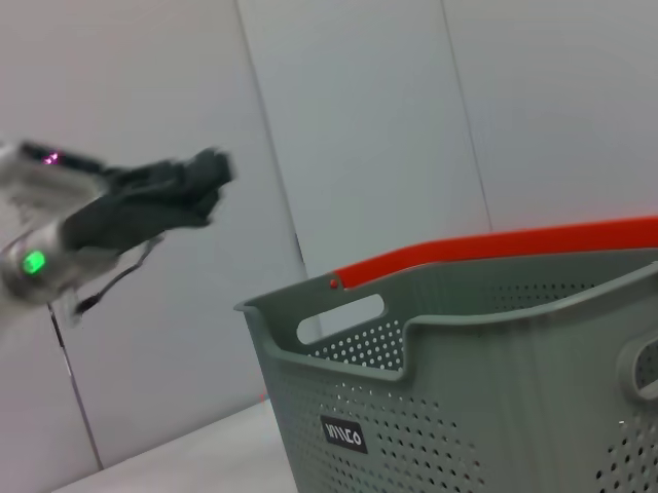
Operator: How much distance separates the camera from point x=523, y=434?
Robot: Roughly 0.311 metres from the viewpoint.
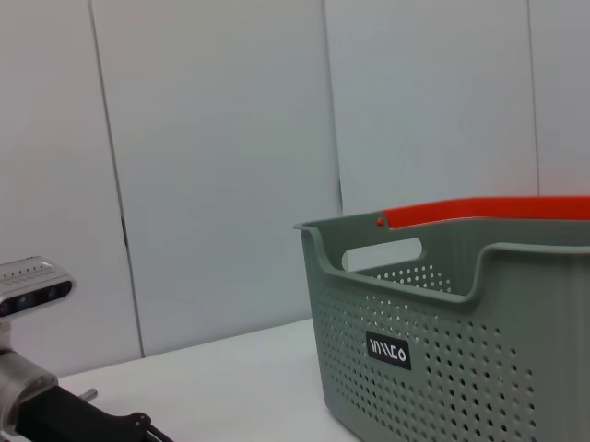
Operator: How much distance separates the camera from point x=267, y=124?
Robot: Roughly 0.922 metres from the viewpoint.
